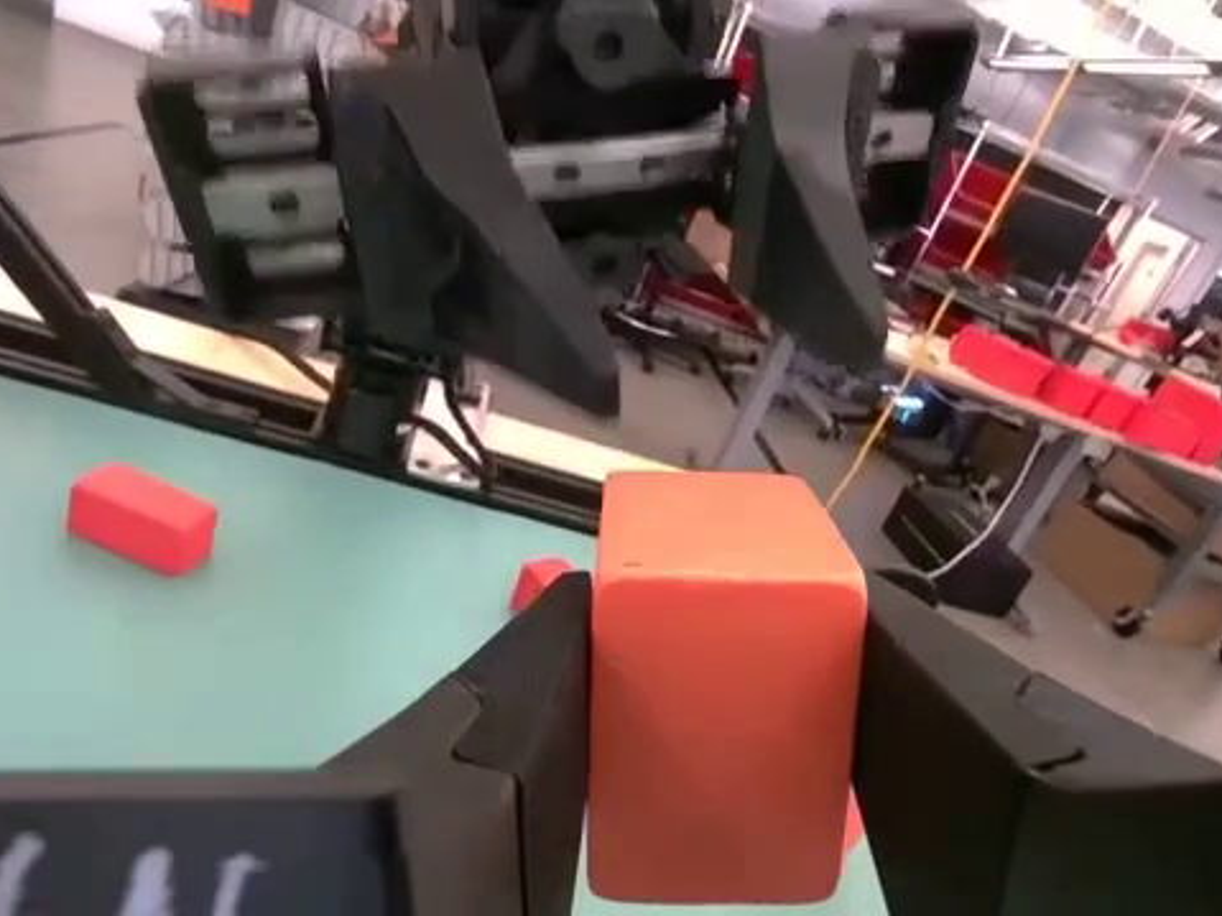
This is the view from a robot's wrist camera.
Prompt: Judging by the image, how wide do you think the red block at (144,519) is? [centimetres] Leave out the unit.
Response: 3.8

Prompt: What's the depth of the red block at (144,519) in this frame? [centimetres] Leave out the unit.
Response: 38.2

